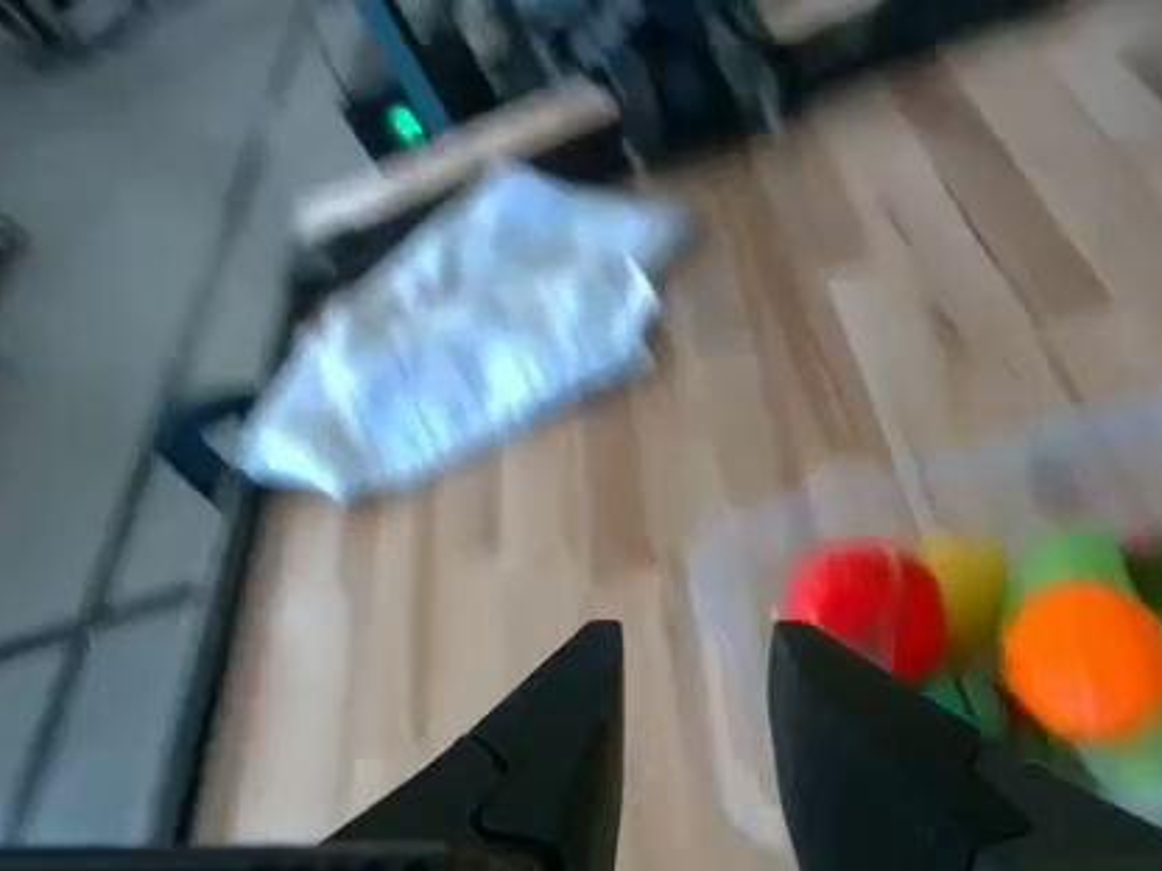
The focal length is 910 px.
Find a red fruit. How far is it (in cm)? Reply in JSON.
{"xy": [861, 596], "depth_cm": 33.4}
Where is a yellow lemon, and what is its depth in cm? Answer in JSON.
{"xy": [967, 559], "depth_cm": 36.5}
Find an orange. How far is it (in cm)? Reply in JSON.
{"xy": [1085, 643], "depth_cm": 29.7}
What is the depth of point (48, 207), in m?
4.005
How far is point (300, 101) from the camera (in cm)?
367.3
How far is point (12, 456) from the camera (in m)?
2.786
